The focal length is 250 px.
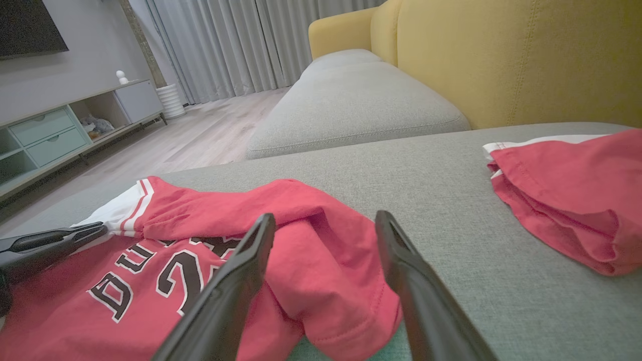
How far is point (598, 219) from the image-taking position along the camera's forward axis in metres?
0.146

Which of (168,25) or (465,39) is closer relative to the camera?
(465,39)

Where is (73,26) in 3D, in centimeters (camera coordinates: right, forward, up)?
(-222.4, 206.5, 157.9)

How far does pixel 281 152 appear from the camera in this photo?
1.917 ft

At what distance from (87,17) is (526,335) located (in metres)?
3.602

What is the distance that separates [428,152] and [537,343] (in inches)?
9.70

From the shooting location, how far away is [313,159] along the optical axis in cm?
37.3

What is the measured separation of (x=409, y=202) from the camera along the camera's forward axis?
237 mm

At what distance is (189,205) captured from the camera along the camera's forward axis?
26.0 cm

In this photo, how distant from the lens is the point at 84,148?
184.5 centimetres

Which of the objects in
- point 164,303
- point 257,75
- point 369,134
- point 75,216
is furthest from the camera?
point 257,75

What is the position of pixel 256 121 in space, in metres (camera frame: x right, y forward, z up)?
(-0.568, 2.161, 0.705)

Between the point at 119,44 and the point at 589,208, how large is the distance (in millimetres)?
3727

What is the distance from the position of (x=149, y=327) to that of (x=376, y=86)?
0.797 m

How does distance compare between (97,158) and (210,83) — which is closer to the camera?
(97,158)

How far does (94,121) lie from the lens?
6.882ft

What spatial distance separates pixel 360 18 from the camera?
2246 mm

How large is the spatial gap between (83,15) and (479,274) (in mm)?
3537

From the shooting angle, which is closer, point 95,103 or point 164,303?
point 164,303

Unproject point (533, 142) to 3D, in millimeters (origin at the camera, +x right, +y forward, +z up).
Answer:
(206, 235, 58)

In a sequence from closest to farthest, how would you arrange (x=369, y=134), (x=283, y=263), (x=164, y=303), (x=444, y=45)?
(x=283, y=263) → (x=164, y=303) → (x=369, y=134) → (x=444, y=45)

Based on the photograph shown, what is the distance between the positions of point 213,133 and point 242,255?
223.9 cm

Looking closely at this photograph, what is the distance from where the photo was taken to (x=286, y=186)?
0.221 m
